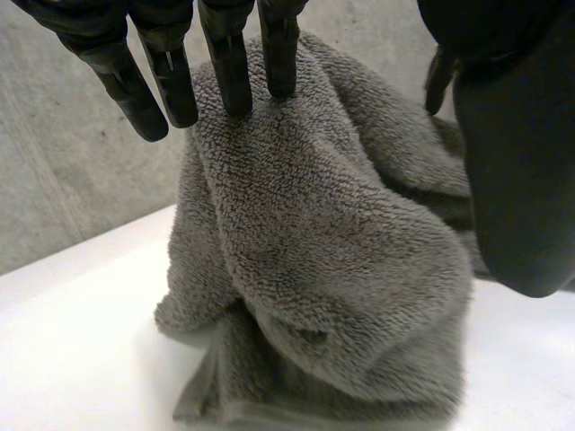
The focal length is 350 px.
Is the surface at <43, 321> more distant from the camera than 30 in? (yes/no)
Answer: No.
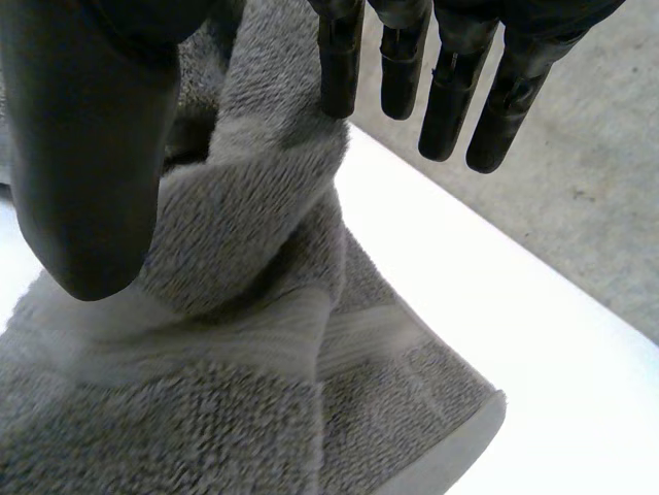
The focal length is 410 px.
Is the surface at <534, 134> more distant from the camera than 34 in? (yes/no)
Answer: No.
